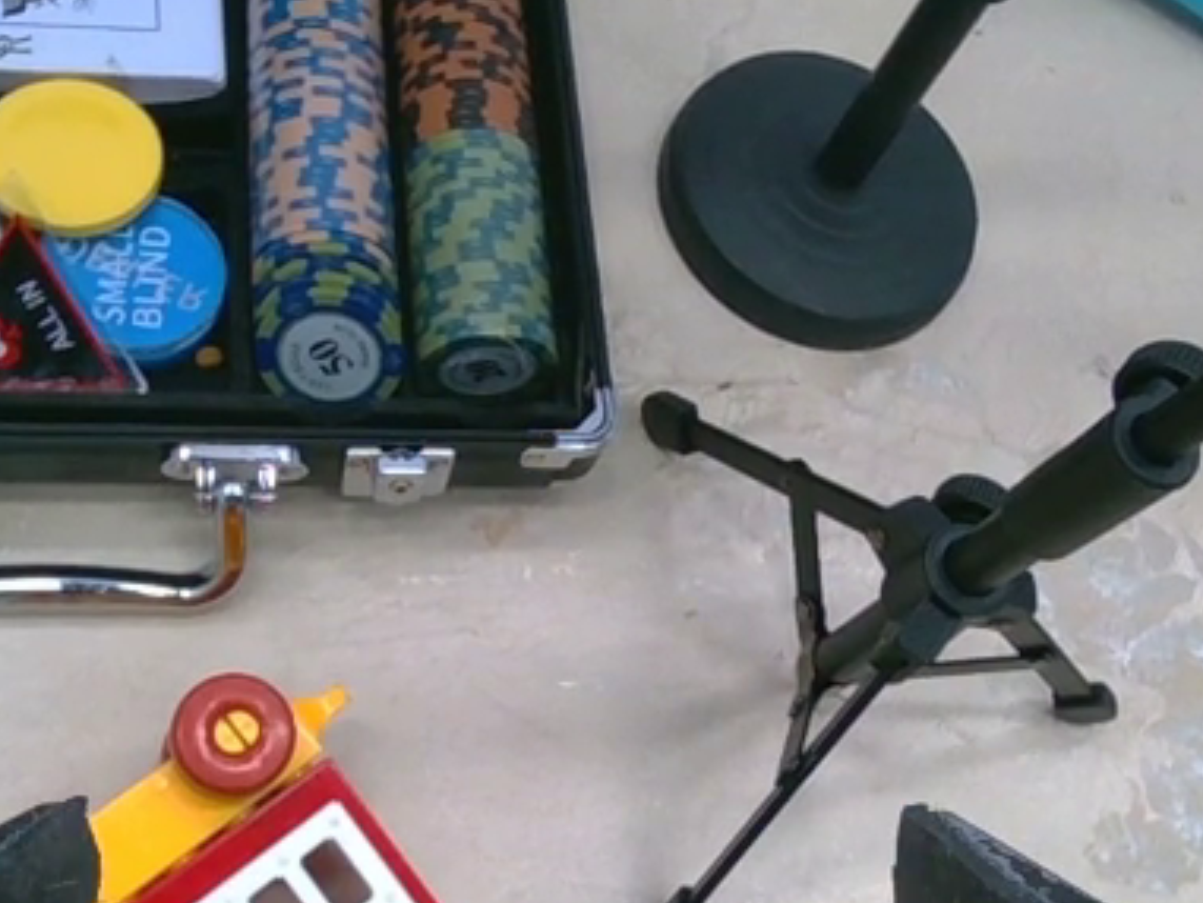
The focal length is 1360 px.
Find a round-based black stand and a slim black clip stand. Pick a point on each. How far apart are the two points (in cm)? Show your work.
Round-based black stand: at (838, 263), depth ≈ 43.5 cm
Slim black clip stand: at (809, 168), depth ≈ 44.2 cm
Offset across the image ≈ 3.4 cm
Depth offset = 44.2 − 43.5 = 0.7 cm
Distance = √(offset across the image² + depth offset²) = √(3.4² + 0.7²) = 3.5 cm
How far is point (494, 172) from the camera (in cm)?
37.8
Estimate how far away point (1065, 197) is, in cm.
48.8
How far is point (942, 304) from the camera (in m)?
0.45
